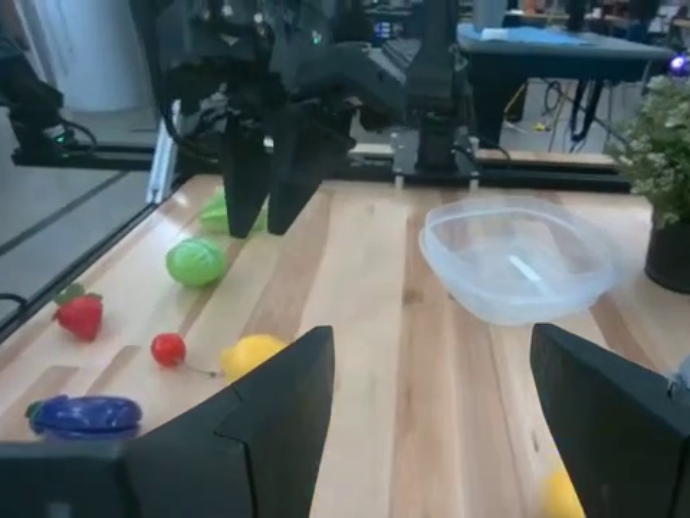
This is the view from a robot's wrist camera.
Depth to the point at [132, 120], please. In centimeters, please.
About 375.5cm.
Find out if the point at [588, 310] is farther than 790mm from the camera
No.
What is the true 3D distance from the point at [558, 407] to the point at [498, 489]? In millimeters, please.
About 217mm.
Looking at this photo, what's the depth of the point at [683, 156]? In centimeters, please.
About 35.6cm.
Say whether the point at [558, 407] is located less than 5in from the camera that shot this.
Yes.
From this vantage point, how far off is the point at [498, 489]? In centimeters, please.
About 26.8cm.
